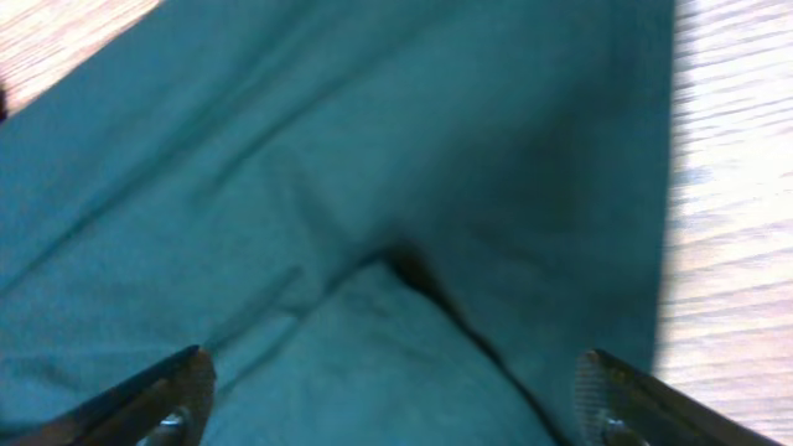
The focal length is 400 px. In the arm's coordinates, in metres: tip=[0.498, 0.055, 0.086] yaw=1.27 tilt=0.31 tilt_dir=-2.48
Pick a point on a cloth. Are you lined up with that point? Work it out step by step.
Cloth: pixel (295, 149)
Where the gripper would land: (446, 249)
Error right in the picture ≈ -0.073 m
Error up in the picture ≈ 0.042 m
Picture right, in the arm's axes = (cos(yaw), sin(yaw)) = (cos(1.27), sin(1.27)) = (0.296, 0.955)
Picture up, in the arm's axes = (-sin(yaw), cos(yaw)) = (-0.955, 0.296)
Move = error right × picture right + error up × picture up = -0.073 × (0.296, 0.955) + 0.042 × (-0.955, 0.296) = (-0.062, -0.057) m
Goal = tip + move = (0.498, 0.055) + (-0.062, -0.057) = (0.436, -0.002) m
Length of the move = √((-0.062)² + (-0.057)²) = 0.084 m
Lined up (within 0.02 m)? 0.084 ≥ 0.02, so no
